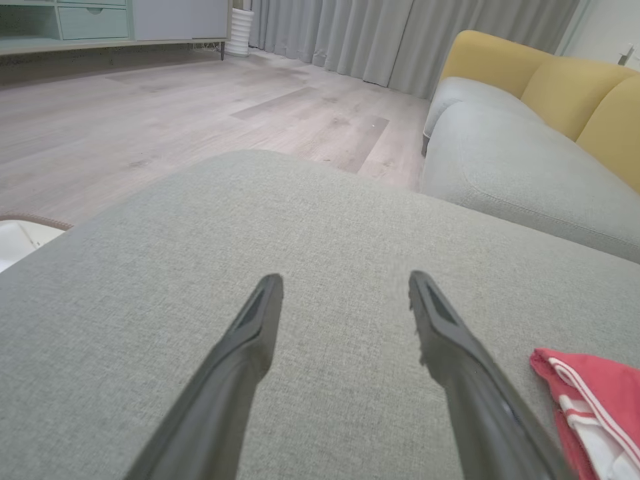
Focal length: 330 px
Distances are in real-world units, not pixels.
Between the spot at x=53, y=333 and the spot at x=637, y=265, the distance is 635 millimetres.
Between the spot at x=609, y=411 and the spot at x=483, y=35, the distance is 3002 millimetres.
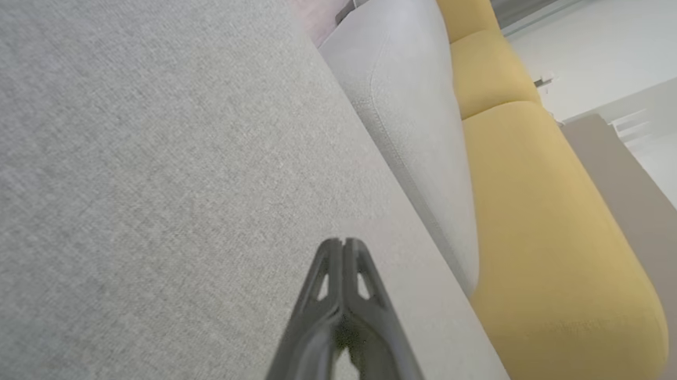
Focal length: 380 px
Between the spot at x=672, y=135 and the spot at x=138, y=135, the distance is 2272 millimetres.
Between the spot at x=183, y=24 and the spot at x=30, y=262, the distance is 149 millimetres.
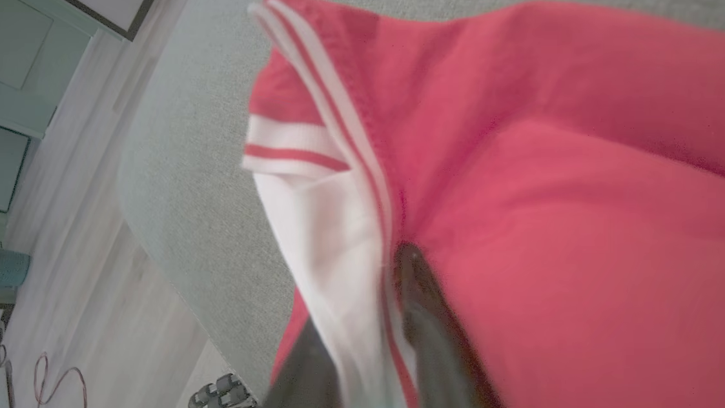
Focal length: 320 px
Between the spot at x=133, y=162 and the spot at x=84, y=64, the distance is 2590 millimetres.
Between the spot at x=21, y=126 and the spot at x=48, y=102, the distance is 226 millimetres.
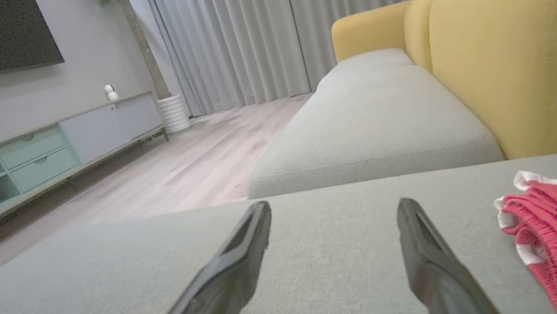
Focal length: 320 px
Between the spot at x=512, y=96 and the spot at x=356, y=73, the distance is 1148 millimetres.
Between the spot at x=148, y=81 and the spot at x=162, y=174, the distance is 1870 millimetres.
